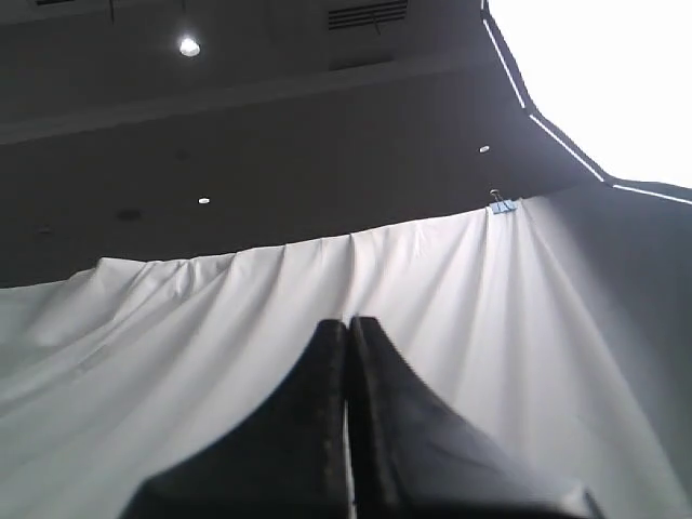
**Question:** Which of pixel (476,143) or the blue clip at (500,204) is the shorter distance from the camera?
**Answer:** The blue clip at (500,204)

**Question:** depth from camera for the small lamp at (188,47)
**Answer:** Approx. 1.72 meters

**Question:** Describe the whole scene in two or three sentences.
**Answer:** The camera looks up in a dim indoor space with a dark ceiling, where a white sheet hangs across the view. A very bright panel with a dark edge is at the upper right, and a few small lights show on the ceiling. Dark, blurry gripper fingers stick up in the foreground at the bottom.

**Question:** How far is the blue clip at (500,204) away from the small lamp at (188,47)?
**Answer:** Approx. 1.19 meters

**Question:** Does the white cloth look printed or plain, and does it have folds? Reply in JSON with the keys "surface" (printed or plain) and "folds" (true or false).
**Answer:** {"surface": "plain", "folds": true}

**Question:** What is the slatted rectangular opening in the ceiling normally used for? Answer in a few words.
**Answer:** Letting air in or out

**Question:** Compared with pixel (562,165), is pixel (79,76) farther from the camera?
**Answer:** No

